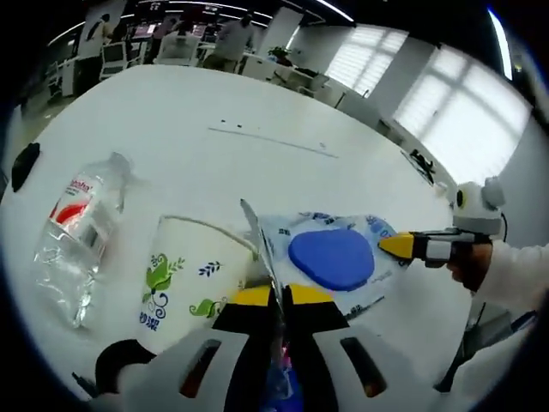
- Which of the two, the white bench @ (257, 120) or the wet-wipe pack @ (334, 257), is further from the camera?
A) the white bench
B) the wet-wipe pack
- A
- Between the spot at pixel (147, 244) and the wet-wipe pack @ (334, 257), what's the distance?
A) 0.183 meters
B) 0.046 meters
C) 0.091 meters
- A
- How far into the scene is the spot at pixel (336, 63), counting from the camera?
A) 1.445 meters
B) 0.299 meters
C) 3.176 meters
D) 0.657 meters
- C
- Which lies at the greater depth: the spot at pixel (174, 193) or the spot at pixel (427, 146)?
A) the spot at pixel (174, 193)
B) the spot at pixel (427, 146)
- B
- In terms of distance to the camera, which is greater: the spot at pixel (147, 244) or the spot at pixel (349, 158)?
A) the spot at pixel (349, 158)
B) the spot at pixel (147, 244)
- A
